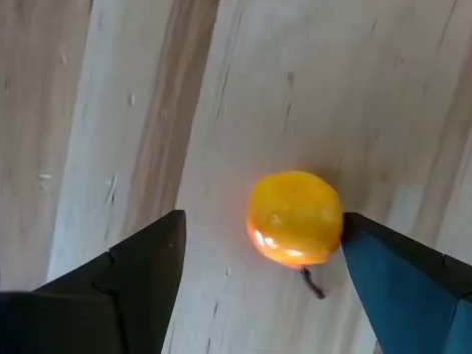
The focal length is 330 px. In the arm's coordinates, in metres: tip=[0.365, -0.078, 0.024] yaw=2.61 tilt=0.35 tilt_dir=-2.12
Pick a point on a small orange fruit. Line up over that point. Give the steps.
Small orange fruit: pixel (294, 218)
Where the gripper would land: (264, 231)
Gap right in the picture ≈ 0.008 m
Gap up in the picture ≈ 0.006 m
Picture right, in the arm's axes = (cos(yaw), sin(yaw)) = (cos(2.61), sin(2.61)) = (-0.862, 0.507)
Picture up, in the arm's axes = (-sin(yaw), cos(yaw)) = (-0.507, -0.862)
Move = gap right * picture right + gap up * picture up = 0.008 * (-0.862, 0.507) + 0.006 * (-0.507, -0.862) = (-0.010, -0.001) m
New position = tip + move = (0.365, -0.078) + (-0.010, -0.001) = (0.355, -0.079) m
Length of the move = sqrt((-0.010)^2 + (-0.001)^2) = 0.010 m
Already lined up (within 0.02 m)? 0.010 < 0.02, so yes
